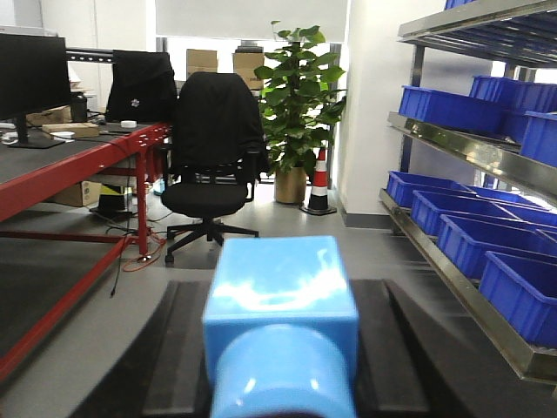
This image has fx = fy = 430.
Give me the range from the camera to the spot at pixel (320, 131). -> around 3.24 m
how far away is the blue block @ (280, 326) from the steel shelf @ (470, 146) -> around 1.77 m
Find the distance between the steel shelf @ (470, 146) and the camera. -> around 1.68 m
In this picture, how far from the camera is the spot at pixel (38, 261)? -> around 2.48 m
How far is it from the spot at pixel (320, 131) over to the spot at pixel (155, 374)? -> around 3.21 m
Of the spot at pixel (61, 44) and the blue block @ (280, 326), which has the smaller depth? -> the blue block @ (280, 326)
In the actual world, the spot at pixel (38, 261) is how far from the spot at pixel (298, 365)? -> around 2.78 m
